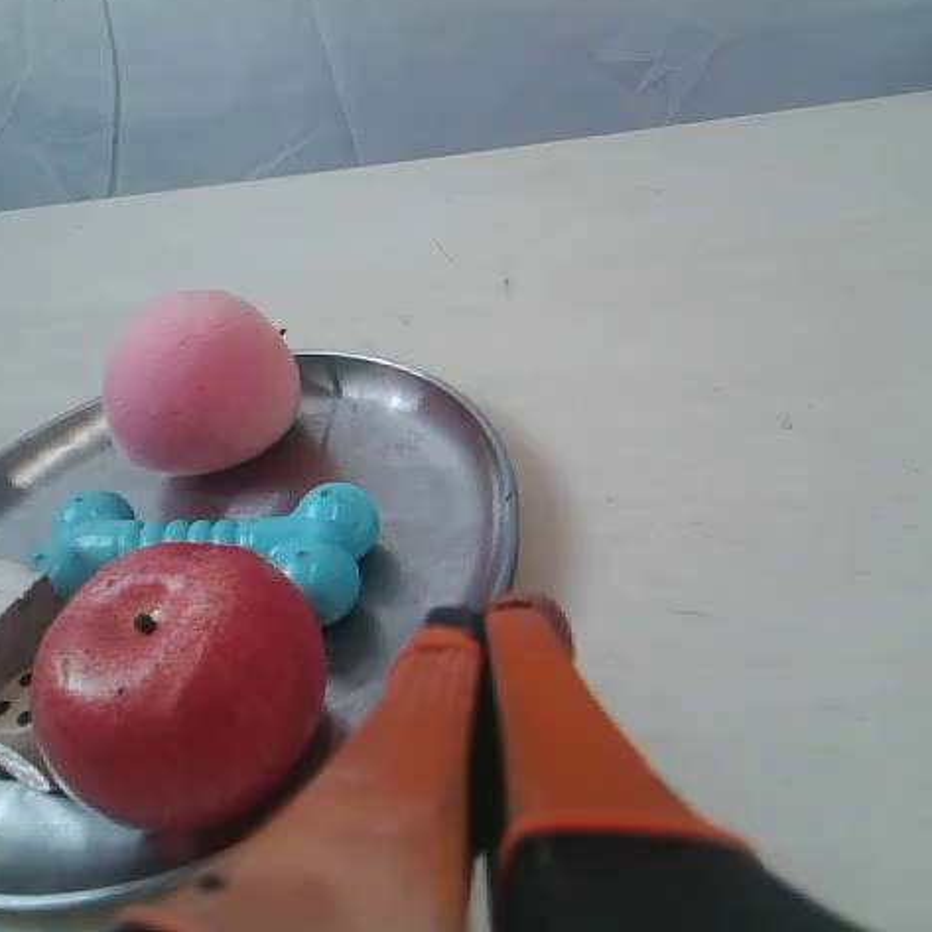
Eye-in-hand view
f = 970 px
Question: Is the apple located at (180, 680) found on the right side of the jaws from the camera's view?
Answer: no

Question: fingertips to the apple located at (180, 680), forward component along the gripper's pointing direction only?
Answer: 10.5 centimeters

